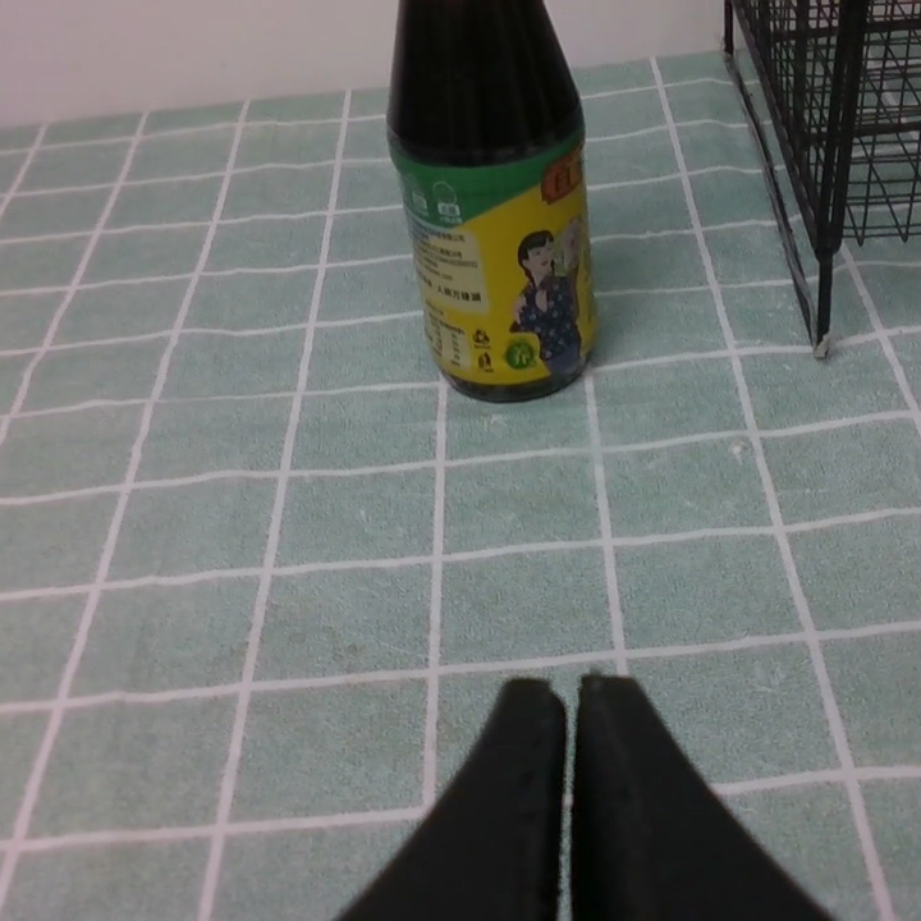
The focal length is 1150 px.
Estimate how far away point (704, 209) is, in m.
0.451
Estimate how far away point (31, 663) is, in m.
0.308
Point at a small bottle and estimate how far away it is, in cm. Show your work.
Location: (484, 119)
Opposite edges: (404, 204), (585, 192)
Size in the image = sqrt((585 - 404)**2 + (204 - 192)**2) = 181 px
True size ~ 5.3 cm
Distance = focal length * true size / size in the image = 1150 * 5.3 / 181 = 33.7 cm
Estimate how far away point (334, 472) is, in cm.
35.4
